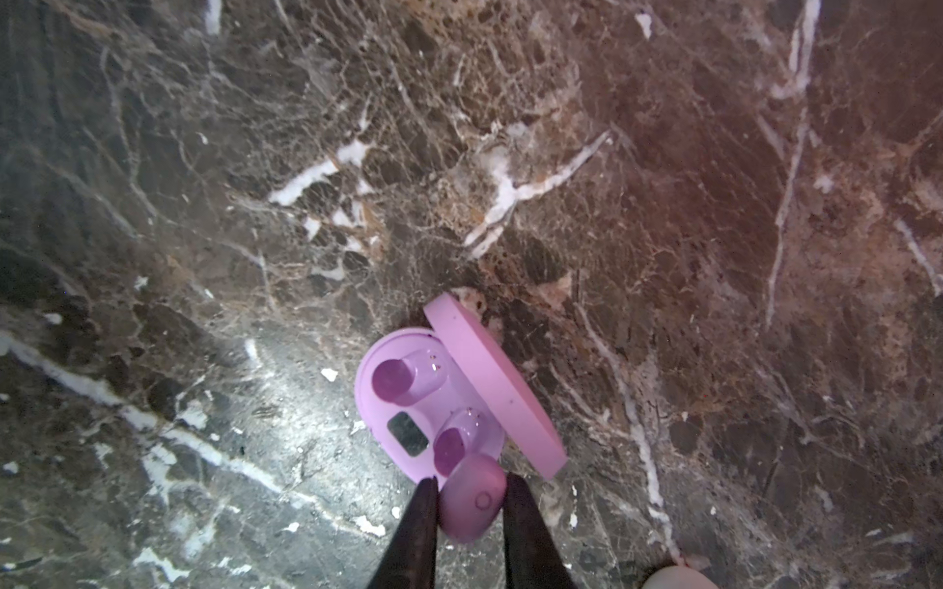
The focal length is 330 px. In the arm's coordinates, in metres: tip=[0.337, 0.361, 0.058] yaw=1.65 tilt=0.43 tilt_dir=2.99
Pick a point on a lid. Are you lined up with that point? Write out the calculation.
Lid: at (476, 352)
Spot straight below the gripper: (464, 495)
Gap right in the picture ≈ 0.002 m
Gap up in the picture ≈ 0.040 m
Picture right, in the arm's axes = (cos(yaw), sin(yaw)) = (cos(1.65), sin(1.65)) = (-0.079, 0.997)
Picture up, in the arm's axes = (-sin(yaw), cos(yaw)) = (-0.997, -0.079)
Move = gap right × picture right + gap up × picture up = 0.002 × (-0.079, 0.997) + 0.040 × (-0.997, -0.079) = (-0.040, -0.001) m
Goal = tip + move = (0.337, 0.361) + (-0.040, -0.001) = (0.297, 0.360) m
Length of the move = √((-0.040)² + (-0.001)²) = 0.040 m
Lined up (within 0.02 m)? 0.040 ≥ 0.02, so no
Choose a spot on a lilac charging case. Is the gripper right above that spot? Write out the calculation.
Lilac charging case: at (443, 393)
Spot straight below the gripper: (464, 495)
Gap right in the picture ≈ -0.004 m
Gap up in the picture ≈ 0.020 m
Picture right, in the arm's axes = (cos(yaw), sin(yaw)) = (cos(1.65), sin(1.65)) = (-0.079, 0.997)
Picture up, in the arm's axes = (-sin(yaw), cos(yaw)) = (-0.997, -0.079)
Move = gap right × picture right + gap up × picture up = -0.004 × (-0.079, 0.997) + 0.020 × (-0.997, -0.079) = (-0.020, -0.006) m
Goal = tip + move = (0.337, 0.361) + (-0.020, -0.006) = (0.317, 0.355) m
Length of the move = √((-0.020)² + (-0.006)²) = 0.021 m
Lined up (within 0.02 m)? 0.021 ≥ 0.02, so no
